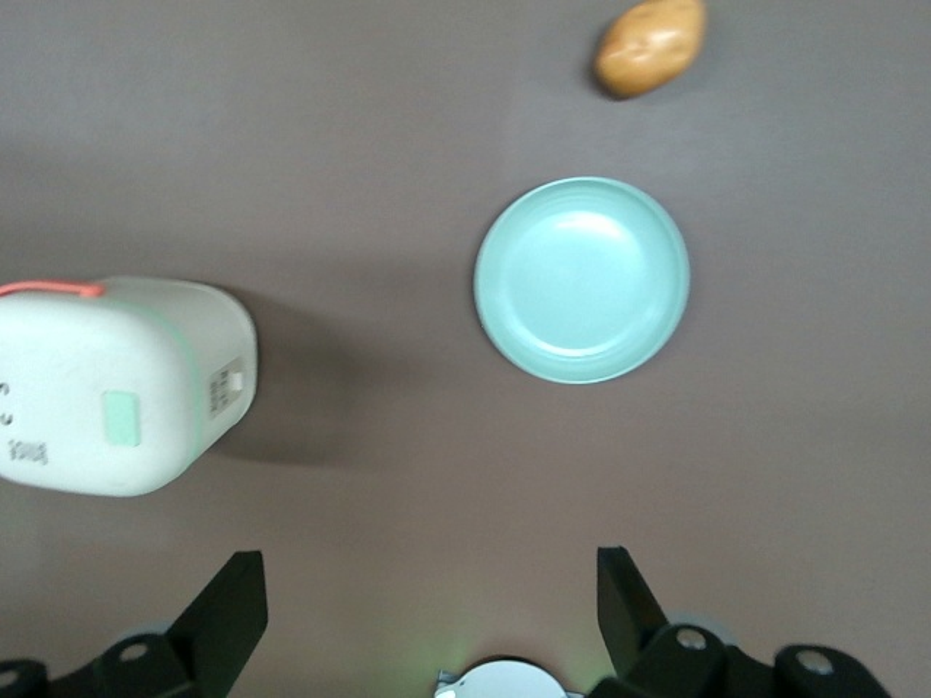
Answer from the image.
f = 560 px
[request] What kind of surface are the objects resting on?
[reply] A plain grey-brown surface
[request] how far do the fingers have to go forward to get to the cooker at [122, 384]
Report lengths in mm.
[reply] 268 millimetres
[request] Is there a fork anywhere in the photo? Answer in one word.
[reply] No
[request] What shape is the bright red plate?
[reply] The plate is turquoise, and round
